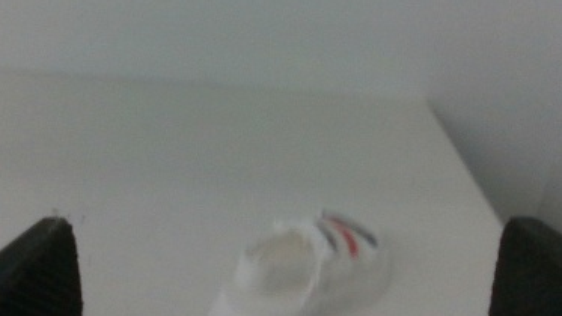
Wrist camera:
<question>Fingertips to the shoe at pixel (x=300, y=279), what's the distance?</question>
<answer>I'd put it at 286 mm.</answer>
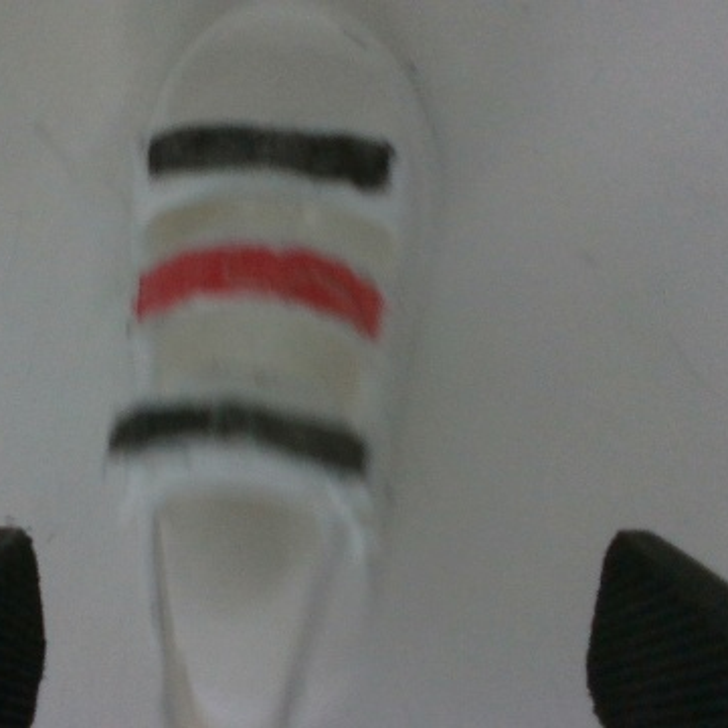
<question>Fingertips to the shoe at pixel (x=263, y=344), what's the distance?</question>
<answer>I'd put it at 59 mm.</answer>
